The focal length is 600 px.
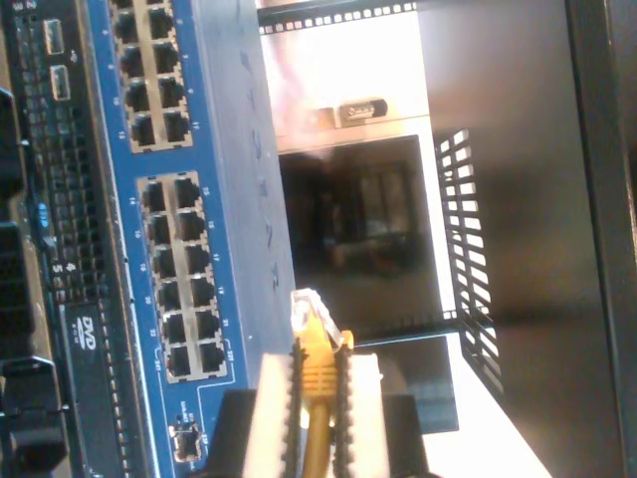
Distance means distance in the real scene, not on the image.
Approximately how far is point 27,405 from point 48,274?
2.14 inches

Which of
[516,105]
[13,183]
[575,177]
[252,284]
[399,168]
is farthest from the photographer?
[399,168]

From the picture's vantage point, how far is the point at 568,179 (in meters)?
0.27

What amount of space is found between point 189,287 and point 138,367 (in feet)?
0.13

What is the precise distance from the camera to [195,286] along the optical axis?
25.6 cm

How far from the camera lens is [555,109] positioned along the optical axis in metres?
0.28

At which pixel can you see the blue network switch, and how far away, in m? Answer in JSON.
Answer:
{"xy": [233, 199], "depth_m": 0.271}

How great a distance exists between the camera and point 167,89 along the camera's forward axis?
0.25 meters

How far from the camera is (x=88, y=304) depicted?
24.6 cm

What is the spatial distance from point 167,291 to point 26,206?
0.211 feet

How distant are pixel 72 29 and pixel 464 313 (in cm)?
48.6

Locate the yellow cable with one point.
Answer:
(318, 429)

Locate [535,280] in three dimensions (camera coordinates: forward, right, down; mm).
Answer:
(345, 119, 25)

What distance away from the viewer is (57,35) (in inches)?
9.58

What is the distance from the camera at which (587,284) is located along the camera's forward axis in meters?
0.27

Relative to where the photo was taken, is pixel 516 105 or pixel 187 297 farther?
pixel 516 105

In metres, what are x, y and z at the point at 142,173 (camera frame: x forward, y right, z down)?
(0.252, -0.076, -0.026)

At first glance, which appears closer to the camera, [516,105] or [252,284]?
[252,284]

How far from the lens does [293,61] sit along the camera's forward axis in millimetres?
806
